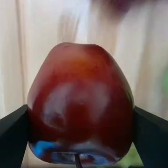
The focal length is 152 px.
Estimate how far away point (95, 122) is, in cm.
8.3
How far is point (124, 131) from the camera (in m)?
0.089
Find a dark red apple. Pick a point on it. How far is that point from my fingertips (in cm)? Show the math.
Where the fingertips would meet: pixel (79, 112), depth ≈ 11.0 cm
Dark red apple: pixel (79, 100), depth ≈ 8.2 cm
Ahead = object depth - fingertip depth = 8.2 - 11.0 = -2.8 cm
Right of the fingertips ≈ -0.3 cm
Down from the fingertips ≈ -1.1 cm
Straight-line distance = √(ahead² + right² + down²) = √((-2.8)² + (-0.3)² + (-1.1)²) = 3.0 cm
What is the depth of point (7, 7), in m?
0.239
